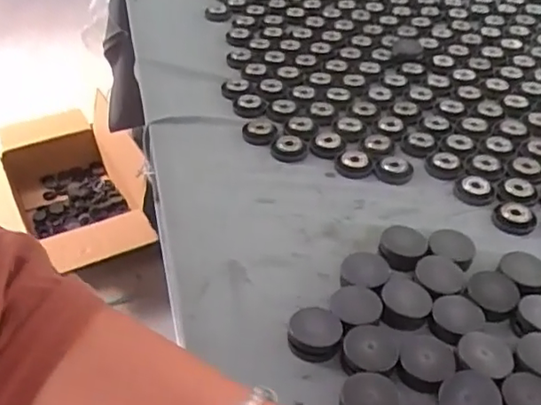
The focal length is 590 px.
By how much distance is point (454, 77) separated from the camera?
647 mm

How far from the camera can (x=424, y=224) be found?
18.45 inches

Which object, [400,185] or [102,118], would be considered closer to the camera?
[400,185]

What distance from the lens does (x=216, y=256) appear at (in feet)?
1.43

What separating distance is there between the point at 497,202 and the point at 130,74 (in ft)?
2.57

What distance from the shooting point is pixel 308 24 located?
2.409ft

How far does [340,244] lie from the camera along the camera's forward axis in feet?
1.48

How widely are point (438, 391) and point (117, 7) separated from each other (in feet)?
2.97

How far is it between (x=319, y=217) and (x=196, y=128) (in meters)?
0.16

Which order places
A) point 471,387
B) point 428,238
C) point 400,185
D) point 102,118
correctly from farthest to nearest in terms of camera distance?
point 102,118
point 400,185
point 428,238
point 471,387

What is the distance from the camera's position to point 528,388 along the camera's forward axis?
13.58 inches

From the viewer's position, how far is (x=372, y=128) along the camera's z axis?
56.6 cm

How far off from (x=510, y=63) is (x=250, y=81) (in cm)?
28.9

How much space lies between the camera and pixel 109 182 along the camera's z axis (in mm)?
1565

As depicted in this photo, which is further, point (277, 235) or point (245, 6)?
point (245, 6)

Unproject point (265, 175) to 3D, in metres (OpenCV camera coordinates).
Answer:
(-0.004, -0.024, 0.516)

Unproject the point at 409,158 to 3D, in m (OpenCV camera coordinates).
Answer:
(0.123, -0.039, 0.538)

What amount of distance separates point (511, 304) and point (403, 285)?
0.07 meters

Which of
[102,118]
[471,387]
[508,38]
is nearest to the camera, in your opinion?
[471,387]

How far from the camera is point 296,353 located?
37.1cm

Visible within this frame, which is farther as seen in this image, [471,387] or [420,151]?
[420,151]

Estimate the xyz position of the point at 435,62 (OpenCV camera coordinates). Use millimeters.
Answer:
(179, -152, 670)

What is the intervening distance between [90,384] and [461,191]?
364 millimetres
